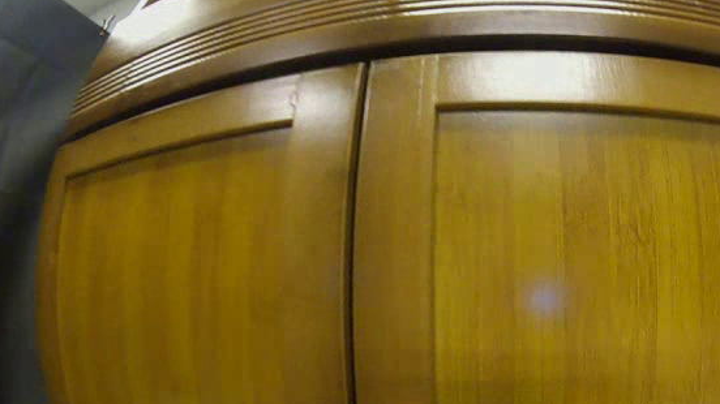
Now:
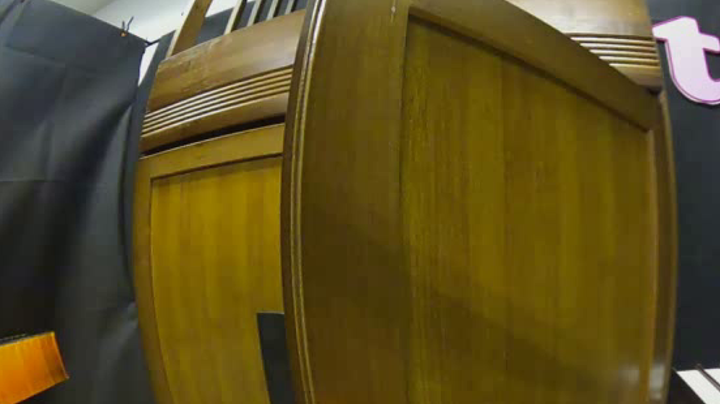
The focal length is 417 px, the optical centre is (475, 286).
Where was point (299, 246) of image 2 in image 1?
moved
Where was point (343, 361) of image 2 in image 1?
moved
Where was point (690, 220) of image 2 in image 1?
out of view
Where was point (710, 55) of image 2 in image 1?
out of view
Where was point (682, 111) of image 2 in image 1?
out of view
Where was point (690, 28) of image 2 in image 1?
out of view
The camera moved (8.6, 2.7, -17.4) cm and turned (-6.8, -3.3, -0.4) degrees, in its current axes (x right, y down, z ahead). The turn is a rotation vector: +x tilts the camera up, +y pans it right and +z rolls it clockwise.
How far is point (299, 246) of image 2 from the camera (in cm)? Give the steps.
Same point in image 1: it moved, so can't triangulate
Depth by eye ≈ 12.1 cm
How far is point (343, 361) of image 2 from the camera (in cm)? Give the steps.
Same point in image 1: it moved, so can't triangulate
Depth by eye ≈ 13.3 cm
